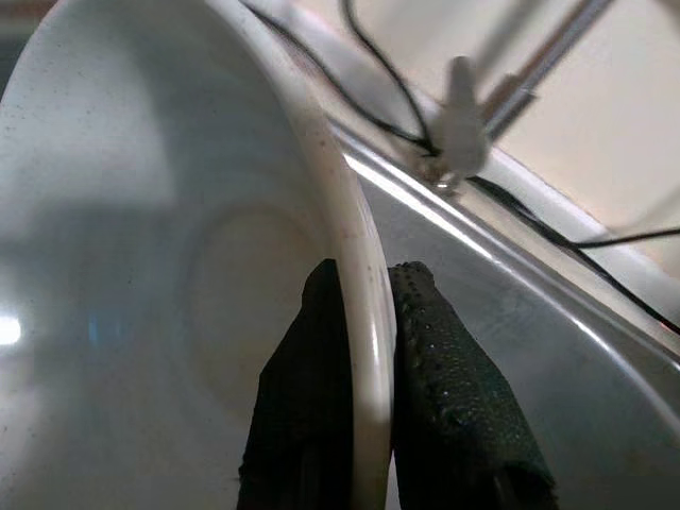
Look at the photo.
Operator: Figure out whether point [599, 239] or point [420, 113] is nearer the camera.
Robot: point [420, 113]
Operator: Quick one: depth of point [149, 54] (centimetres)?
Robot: 11.0 centimetres
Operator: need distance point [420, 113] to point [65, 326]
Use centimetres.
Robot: 27.8 centimetres
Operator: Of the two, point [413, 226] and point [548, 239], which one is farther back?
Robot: point [548, 239]
